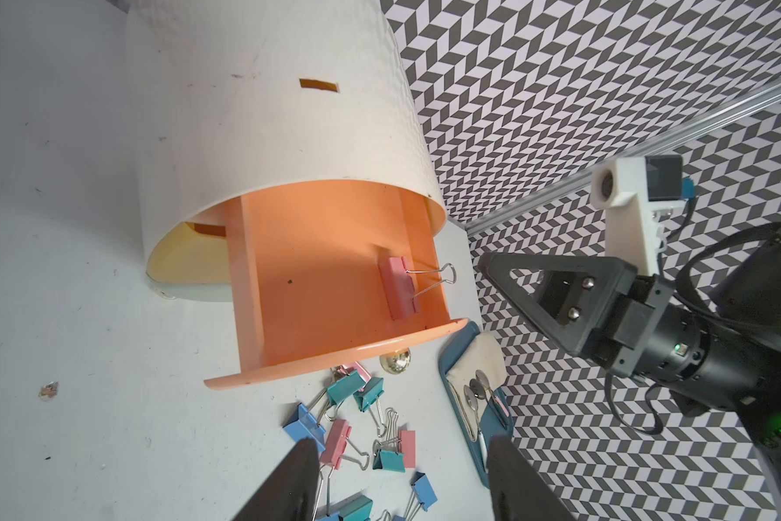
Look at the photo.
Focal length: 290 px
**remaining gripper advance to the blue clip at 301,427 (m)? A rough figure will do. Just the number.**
0.17

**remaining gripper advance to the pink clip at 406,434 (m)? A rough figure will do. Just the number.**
0.26

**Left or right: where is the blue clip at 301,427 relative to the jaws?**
left

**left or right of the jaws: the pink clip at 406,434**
right

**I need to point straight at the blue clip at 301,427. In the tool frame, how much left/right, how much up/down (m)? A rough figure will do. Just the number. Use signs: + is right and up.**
-0.10, -0.21

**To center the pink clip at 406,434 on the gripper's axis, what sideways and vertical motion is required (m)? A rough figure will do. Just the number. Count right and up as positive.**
0.03, -0.35

